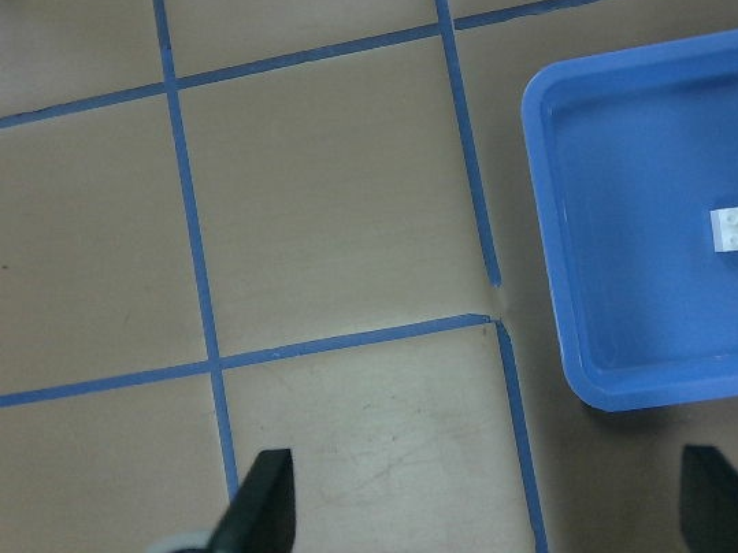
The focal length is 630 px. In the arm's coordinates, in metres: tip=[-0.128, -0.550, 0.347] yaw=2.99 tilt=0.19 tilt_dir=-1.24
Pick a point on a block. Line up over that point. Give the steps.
Block: at (737, 227)
Spot straight below the gripper: (495, 323)
Error right in the image ~ 0.183 m
Error up in the image ~ 0.073 m
Image right, in the arm's axes = (cos(yaw), sin(yaw)) = (cos(2.99), sin(2.99)) = (-0.989, 0.151)
Image up, in the arm's axes = (-sin(yaw), cos(yaw)) = (-0.151, -0.989)
Move = error right * image right + error up * image up = 0.183 * (-0.989, 0.151) + 0.073 * (-0.151, -0.989) = (-0.192, -0.045) m
Target = tip + move = (-0.128, -0.550) + (-0.192, -0.045) = (-0.320, -0.595) m
Length of the move = sqrt((-0.192)**2 + (-0.045)**2) = 0.197 m
Lined up already (within 0.02 m)? 0.197 >= 0.02, so no
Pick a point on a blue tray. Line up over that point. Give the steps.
Blue tray: at (655, 136)
Spot straight below the gripper: (495, 323)
Error right in the image ~ 0.129 m
Error up in the image ~ 0.149 m
Image right, in the arm's axes = (cos(yaw), sin(yaw)) = (cos(2.99), sin(2.99)) = (-0.989, 0.151)
Image up, in the arm's axes = (-sin(yaw), cos(yaw)) = (-0.151, -0.989)
Move = error right * image right + error up * image up = 0.129 * (-0.989, 0.151) + 0.149 * (-0.151, -0.989) = (-0.150, -0.128) m
Target = tip + move = (-0.128, -0.550) + (-0.150, -0.128) = (-0.278, -0.678) m
Length of the move = sqrt((-0.150)**2 + (-0.128)**2) = 0.197 m
Lined up already (within 0.02 m)? 0.197 >= 0.02, so no
